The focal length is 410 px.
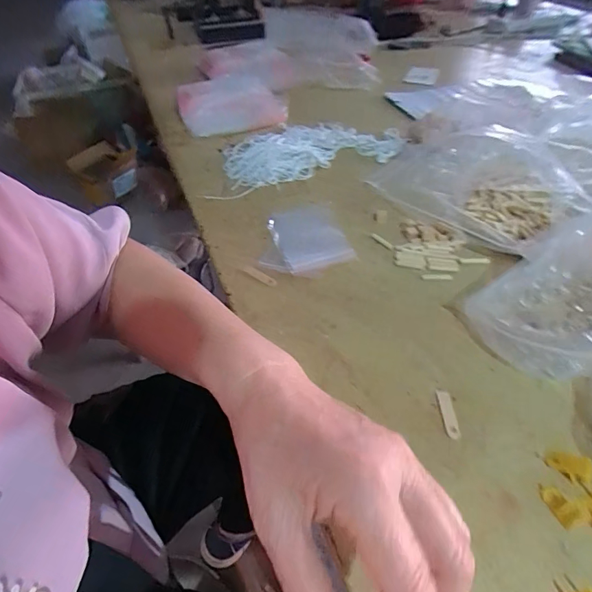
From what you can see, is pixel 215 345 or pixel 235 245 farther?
pixel 235 245

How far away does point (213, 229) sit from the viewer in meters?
0.482

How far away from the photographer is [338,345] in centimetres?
36.8

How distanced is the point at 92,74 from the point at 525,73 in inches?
75.46

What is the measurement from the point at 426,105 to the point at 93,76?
1834mm

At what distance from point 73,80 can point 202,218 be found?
2075 mm

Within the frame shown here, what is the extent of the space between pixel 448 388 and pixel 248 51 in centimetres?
82.9

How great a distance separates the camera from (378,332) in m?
0.382

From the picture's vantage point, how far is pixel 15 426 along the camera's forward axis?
9.66 inches

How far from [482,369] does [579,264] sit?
0.144 meters

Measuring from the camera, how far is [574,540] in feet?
0.847

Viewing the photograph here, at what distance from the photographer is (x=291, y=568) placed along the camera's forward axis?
0.174m

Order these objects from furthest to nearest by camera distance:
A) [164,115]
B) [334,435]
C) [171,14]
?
[171,14], [164,115], [334,435]

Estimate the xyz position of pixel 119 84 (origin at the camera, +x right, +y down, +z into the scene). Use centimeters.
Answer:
(-82.0, -98.3, 191.7)

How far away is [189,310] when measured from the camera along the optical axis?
28.1 cm

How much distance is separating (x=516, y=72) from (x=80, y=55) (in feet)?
7.140

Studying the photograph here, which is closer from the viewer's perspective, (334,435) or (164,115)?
(334,435)

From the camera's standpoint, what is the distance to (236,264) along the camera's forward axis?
443 mm

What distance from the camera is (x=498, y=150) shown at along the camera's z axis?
0.527m

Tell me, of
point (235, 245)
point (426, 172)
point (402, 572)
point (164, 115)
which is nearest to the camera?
point (402, 572)

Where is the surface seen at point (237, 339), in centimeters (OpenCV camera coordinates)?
(-3.5, 2.6, 25.0)

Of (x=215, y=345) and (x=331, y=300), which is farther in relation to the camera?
(x=331, y=300)

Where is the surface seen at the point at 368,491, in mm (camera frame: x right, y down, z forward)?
(28, 77, 162)
